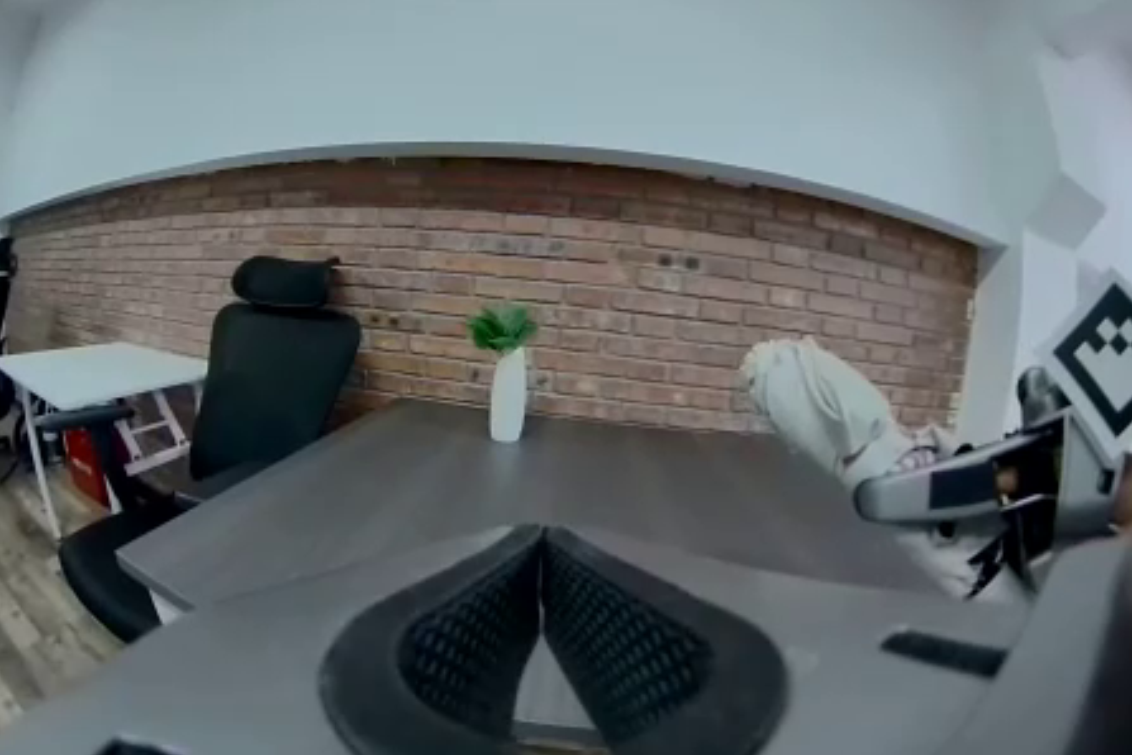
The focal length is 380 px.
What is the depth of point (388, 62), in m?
0.85
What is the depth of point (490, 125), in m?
0.84
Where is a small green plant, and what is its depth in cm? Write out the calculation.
Position in the image: (495, 328)
Opposite edges: (469, 330), (535, 330)
Apparent size = 535 - 469 = 66 px
Physical size ≈ 13.6 cm
Depth = focal length * physical size / apparent size = 380 * 13.6 / 66 = 78.3 cm
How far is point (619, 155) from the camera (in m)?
0.85
